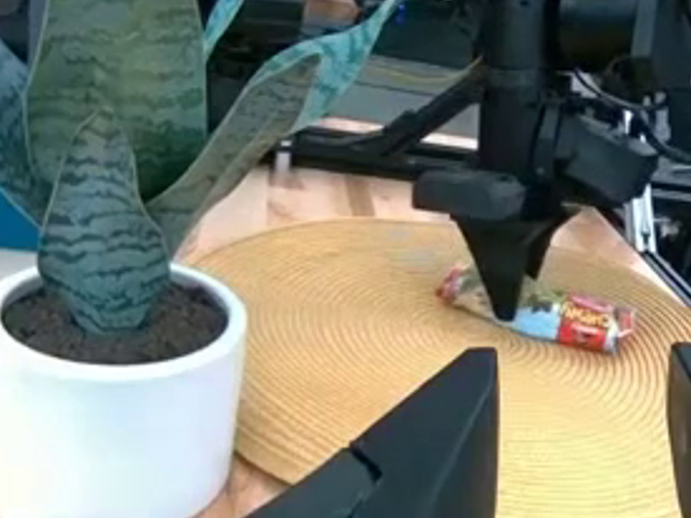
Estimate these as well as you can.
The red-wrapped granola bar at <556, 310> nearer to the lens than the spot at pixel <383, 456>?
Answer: no
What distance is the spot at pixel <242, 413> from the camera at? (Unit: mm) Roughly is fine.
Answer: 404
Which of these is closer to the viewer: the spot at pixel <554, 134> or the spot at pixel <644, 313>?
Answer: spot at pixel <554, 134>
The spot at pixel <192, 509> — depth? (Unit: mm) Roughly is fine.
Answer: 343
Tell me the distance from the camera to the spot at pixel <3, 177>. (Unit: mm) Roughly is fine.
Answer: 301
